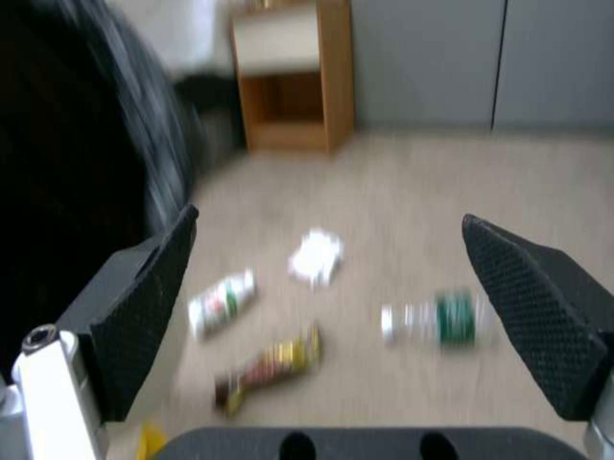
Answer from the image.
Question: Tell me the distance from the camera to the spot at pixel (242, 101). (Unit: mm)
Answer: approx. 1255 millimeters

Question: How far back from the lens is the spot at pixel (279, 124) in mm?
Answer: approx. 1323 millimeters

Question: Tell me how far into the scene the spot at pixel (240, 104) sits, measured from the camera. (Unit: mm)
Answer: approx. 1329 millimeters

